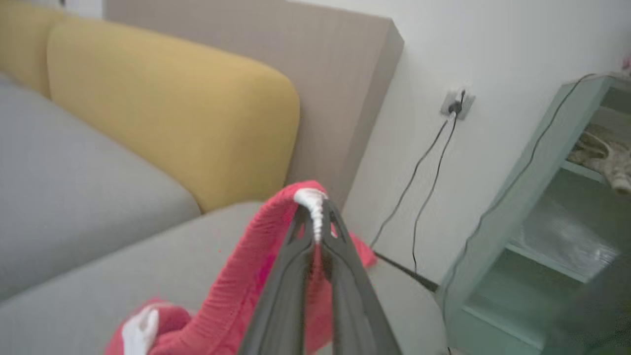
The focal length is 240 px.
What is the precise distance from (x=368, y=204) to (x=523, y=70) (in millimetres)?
683

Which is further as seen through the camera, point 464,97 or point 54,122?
point 464,97

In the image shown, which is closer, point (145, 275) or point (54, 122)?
point (145, 275)

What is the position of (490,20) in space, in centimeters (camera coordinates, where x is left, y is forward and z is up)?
(-56.0, 74.4, 54.4)

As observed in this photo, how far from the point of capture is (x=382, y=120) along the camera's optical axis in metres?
0.93

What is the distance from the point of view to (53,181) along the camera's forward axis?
0.43 meters

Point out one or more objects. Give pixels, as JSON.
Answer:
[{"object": "glass cabinet", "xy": [542, 221]}, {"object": "garment", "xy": [236, 296]}]

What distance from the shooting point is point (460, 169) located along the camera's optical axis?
87.4 cm

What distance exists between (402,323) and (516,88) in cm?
82.9

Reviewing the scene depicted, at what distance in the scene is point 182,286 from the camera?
0.31 m

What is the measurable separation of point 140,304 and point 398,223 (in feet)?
3.00

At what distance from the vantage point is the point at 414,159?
3.048ft

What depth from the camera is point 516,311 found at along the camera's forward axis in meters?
0.83

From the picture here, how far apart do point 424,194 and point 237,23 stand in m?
0.92

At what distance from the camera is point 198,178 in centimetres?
64.6

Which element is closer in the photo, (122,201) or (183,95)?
(122,201)

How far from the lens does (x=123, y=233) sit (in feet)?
1.44

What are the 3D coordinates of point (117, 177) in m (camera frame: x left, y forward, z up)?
(0.448, 0.530, 0.028)
